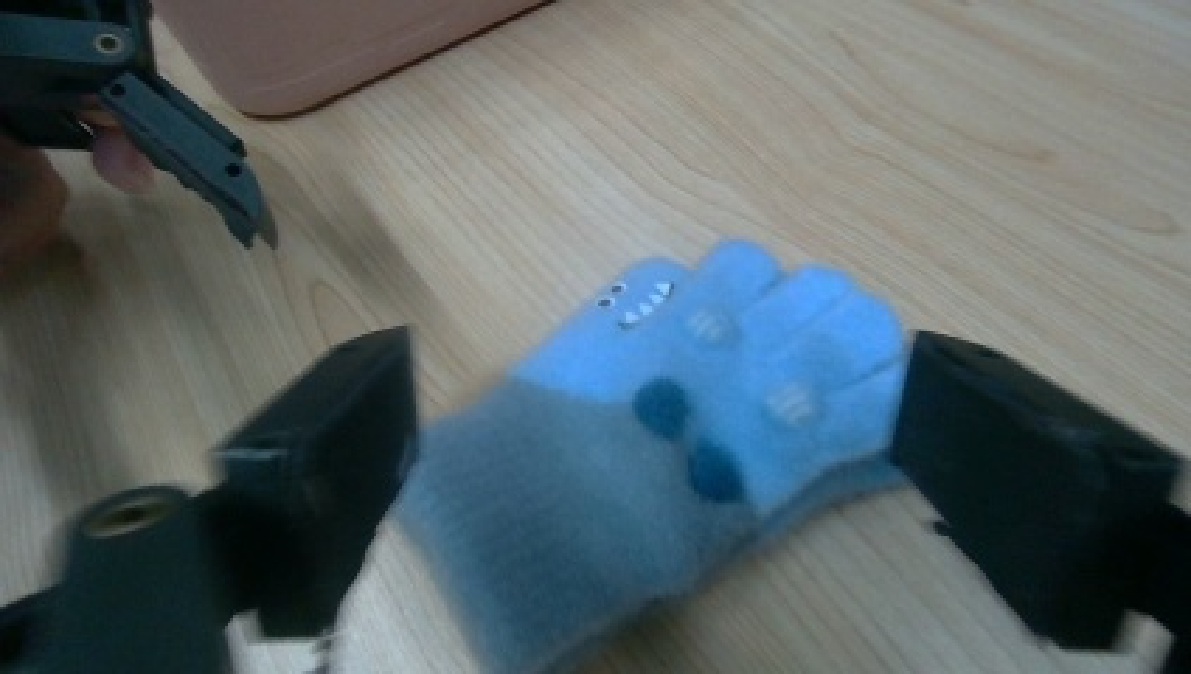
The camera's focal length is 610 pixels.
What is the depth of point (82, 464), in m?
0.170
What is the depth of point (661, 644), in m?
0.137
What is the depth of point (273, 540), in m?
0.064
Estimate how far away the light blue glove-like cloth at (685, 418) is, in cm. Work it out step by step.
Physical span ≈ 12.8 cm
Endpoints: (431, 561), (887, 306)
Apparent span = √((887 − 431)² + (561 − 306)²) = 522 px
Distance from the camera = focal length × physical span ÷ apparent span = 610 × 12.8 ÷ 522 = 15.0 cm
